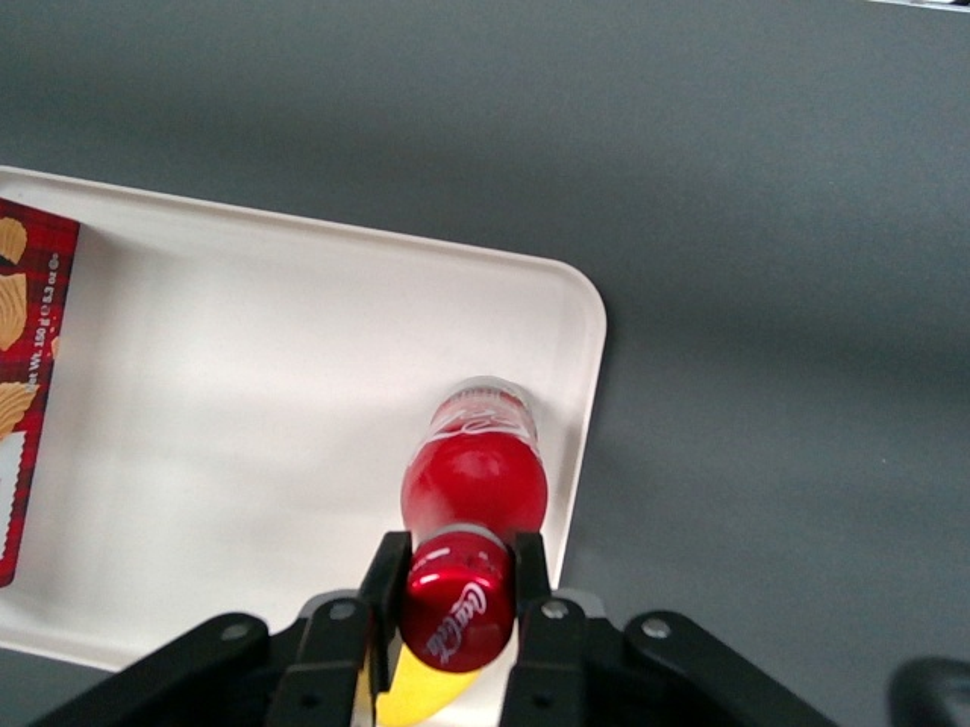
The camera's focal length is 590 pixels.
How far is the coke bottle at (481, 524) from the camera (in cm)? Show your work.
True size ≈ 4.0 cm
Endpoints: (404, 523), (539, 525)
Size in pixels = √((539 - 404)² + (525 - 523)²) = 135 px
Depth = focal length · true size / size in pixels = 590 · 4.0 / 135 = 17.5 cm
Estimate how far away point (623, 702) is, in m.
0.10
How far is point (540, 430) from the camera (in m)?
0.32
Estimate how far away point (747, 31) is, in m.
0.32
